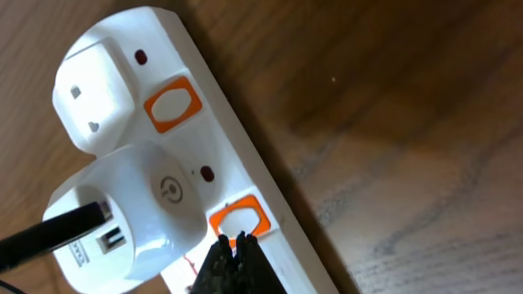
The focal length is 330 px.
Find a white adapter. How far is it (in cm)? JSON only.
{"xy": [179, 180], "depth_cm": 11.7}
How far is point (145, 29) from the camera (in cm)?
13.4
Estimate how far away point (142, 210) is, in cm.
10.6
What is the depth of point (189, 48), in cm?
14.1
